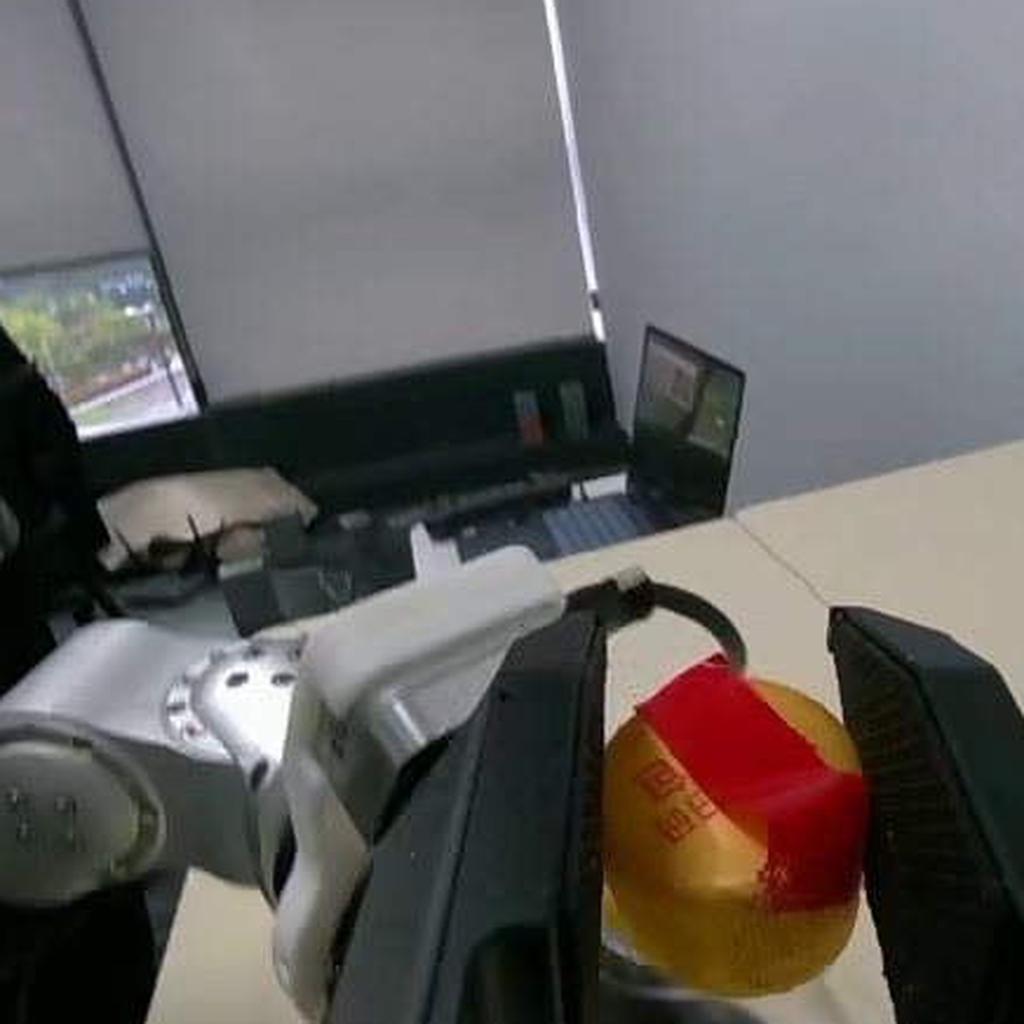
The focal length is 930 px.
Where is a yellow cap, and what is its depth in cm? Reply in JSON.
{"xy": [729, 823], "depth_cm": 8.2}
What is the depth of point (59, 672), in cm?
24.5
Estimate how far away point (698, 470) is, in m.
0.964
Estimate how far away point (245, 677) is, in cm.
24.4
